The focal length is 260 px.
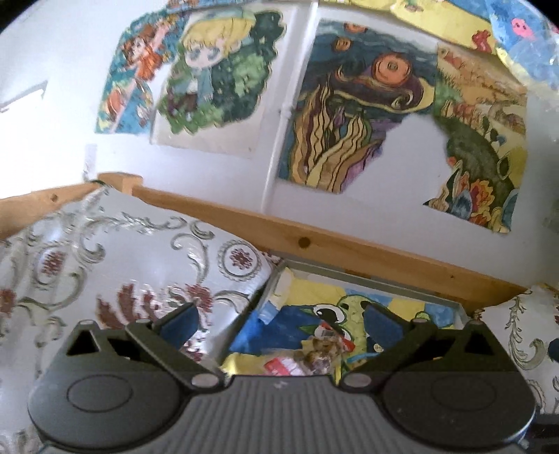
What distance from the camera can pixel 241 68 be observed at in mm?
440

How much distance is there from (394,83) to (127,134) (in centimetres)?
61.7

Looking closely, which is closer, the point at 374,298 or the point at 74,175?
the point at 374,298

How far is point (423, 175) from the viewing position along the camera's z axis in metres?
0.431

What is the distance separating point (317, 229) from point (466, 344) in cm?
37.1

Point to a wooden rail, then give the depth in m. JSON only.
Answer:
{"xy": [304, 240], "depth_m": 0.437}

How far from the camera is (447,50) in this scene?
1.128 ft

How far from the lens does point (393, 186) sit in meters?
0.449

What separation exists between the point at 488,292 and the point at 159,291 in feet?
1.845

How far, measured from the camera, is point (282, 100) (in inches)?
17.46

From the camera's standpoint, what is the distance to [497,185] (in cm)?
39.5

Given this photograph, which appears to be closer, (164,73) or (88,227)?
(88,227)

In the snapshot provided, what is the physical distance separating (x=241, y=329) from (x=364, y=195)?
1.078 feet

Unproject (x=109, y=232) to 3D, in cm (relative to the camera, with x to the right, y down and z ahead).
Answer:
(-23.0, -1.4, 29.2)

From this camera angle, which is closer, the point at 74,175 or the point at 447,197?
the point at 447,197

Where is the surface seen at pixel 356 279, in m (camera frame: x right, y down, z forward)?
(0.129, 0.063, 0.431)

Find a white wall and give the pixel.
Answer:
(52, 70)

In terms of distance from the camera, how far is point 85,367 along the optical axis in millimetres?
52

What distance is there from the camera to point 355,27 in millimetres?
376
